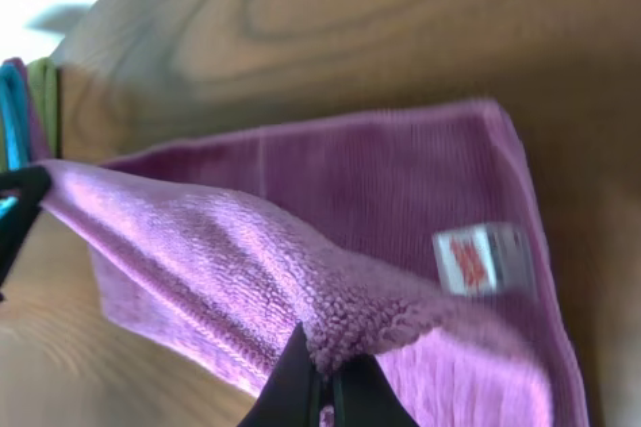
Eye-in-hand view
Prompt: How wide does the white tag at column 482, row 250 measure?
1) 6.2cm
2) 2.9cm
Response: 2

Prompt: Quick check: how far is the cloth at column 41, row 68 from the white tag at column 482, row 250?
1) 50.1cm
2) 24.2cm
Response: 1

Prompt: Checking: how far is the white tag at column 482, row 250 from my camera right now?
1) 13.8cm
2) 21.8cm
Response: 1

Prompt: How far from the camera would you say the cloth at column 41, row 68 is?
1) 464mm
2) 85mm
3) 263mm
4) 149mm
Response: 1

